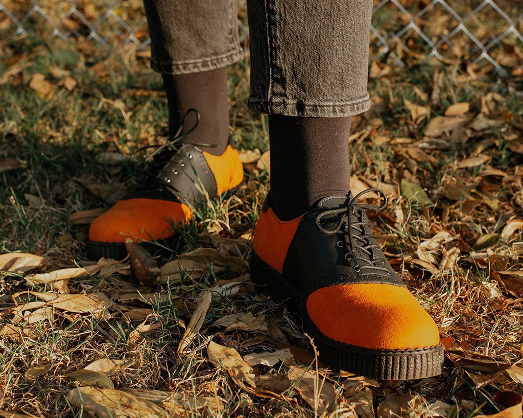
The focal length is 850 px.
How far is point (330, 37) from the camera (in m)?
0.803
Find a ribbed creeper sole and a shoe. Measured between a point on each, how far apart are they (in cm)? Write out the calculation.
Ribbed creeper sole: pixel (343, 350), depth ≈ 82.1 cm
Shoe: pixel (346, 291), depth ≈ 84.2 cm
Difference across the image ≈ 5.5 cm
Depth difference = 84.2 − 82.1 = 2.1 cm
Distance = √(difference across the image² + depth difference²) = √(5.5² + 2.1²) = 5.9 cm
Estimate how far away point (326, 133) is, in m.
0.862
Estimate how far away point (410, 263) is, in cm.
100.1
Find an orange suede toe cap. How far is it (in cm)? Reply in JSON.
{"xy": [372, 317], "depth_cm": 81.2}
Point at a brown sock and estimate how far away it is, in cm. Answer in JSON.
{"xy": [307, 162], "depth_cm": 87.7}
